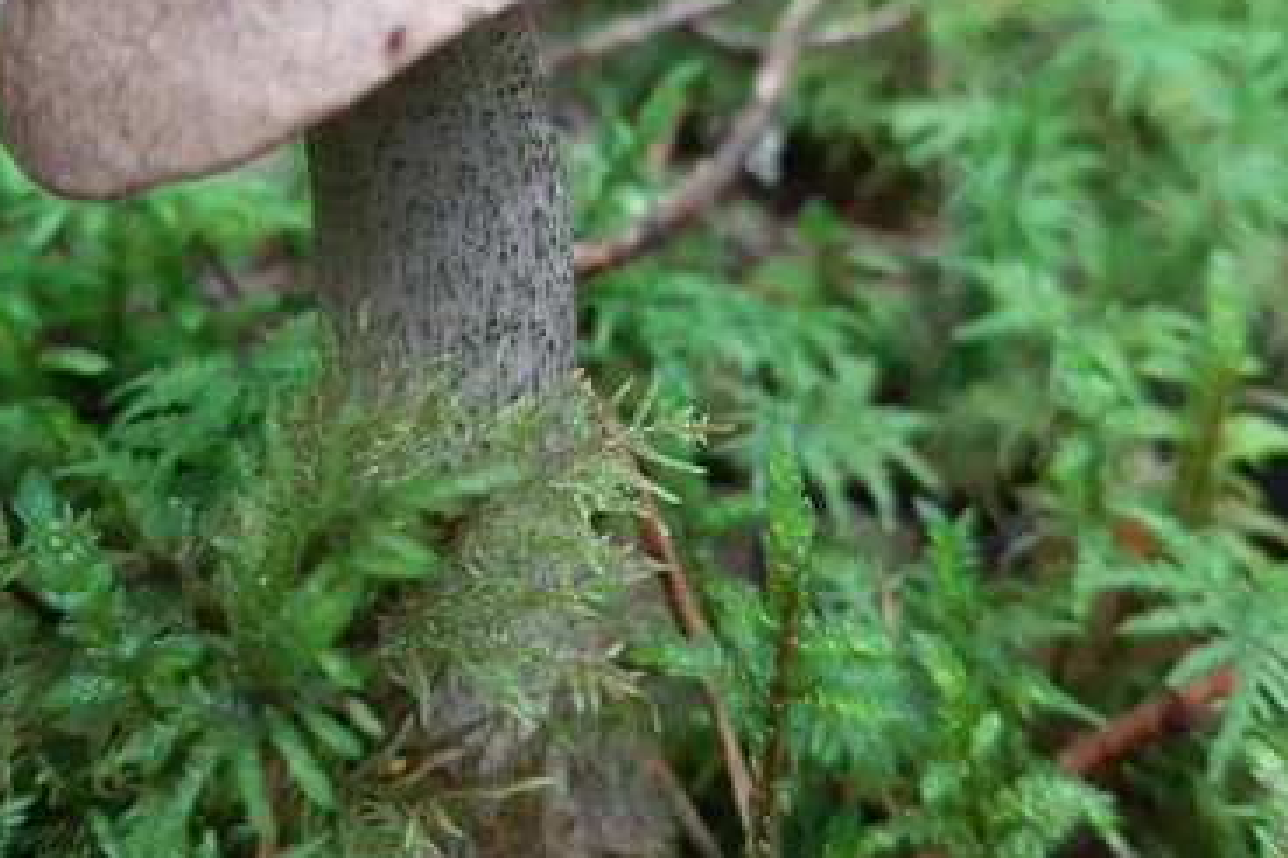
Along the camera's viewing axis, the mushroom base seen at 449,222 is 16.8 centimeters out.
Checking the point at 222,215 against the twig seen at 694,635, the farther from the camera turns out to be the point at 222,215.
Measured from the camera, the farther of the bare stick seen at 1083,765 and the point at 323,646 is the bare stick seen at 1083,765.
The distance between the lens and the point at 516,152 is 17.0 centimeters.
Along the camera's viewing axis, the point at 498,565 is 16.0 centimeters out.
